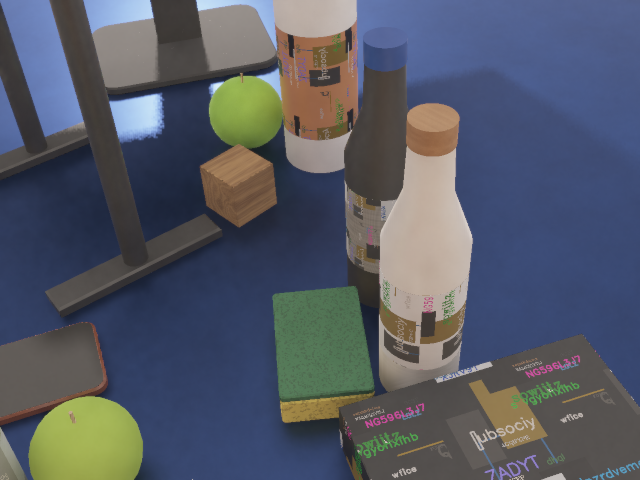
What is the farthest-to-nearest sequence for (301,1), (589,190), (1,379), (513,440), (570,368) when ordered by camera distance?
(589,190) → (301,1) → (1,379) → (570,368) → (513,440)

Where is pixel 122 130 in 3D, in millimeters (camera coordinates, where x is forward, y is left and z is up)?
(882, 218, 121)

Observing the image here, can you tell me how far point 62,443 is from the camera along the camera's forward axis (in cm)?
50.1

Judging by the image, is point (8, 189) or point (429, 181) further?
point (8, 189)

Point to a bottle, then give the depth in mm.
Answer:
(424, 258), 496 mm

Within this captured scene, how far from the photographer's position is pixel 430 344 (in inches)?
21.49

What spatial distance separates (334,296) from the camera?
63.4cm

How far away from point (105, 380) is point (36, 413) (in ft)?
0.179

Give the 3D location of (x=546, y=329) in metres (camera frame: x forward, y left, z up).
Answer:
(0.639, -0.181, -0.072)

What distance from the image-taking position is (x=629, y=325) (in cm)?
63.9

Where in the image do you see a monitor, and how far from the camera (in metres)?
(182, 46), 1.000 metres

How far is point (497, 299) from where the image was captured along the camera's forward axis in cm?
66.6

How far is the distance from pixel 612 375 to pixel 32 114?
1.966 feet

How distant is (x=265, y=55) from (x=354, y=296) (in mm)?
445

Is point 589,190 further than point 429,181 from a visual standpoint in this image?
Yes

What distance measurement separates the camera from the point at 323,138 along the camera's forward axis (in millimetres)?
780

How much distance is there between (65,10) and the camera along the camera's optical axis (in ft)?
1.771

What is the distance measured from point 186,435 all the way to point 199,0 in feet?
2.379

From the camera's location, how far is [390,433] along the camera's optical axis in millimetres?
520
